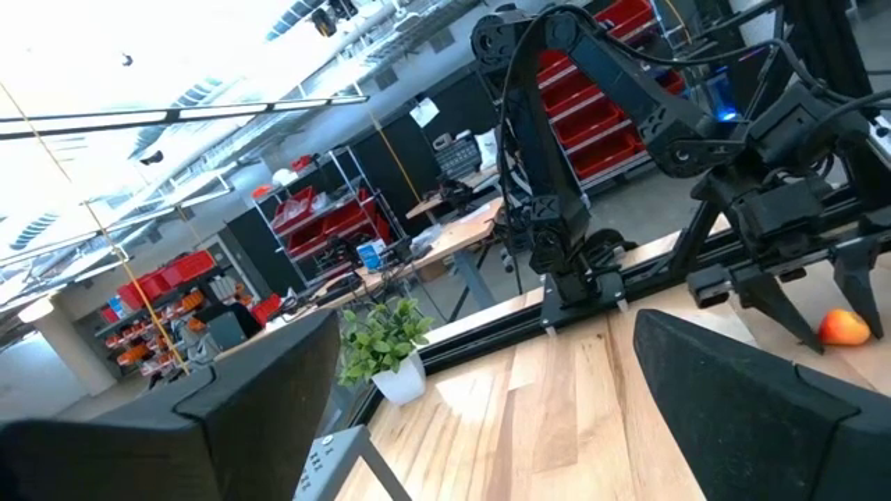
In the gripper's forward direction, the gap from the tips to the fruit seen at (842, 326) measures 9 in.
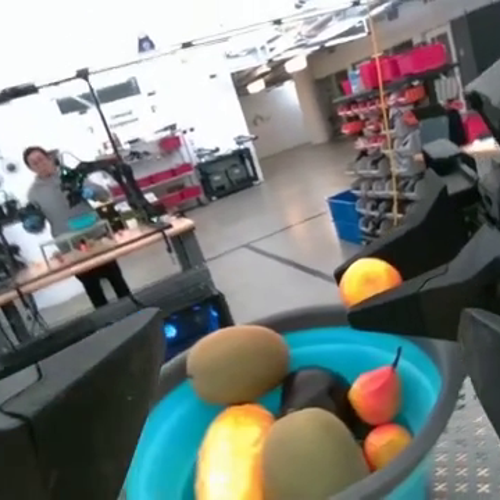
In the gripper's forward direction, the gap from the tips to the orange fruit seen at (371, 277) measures 4 in.
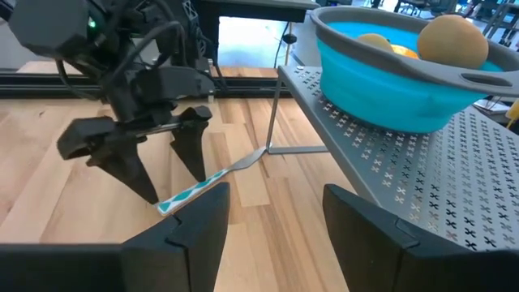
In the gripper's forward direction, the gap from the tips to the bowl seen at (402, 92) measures 5 in.
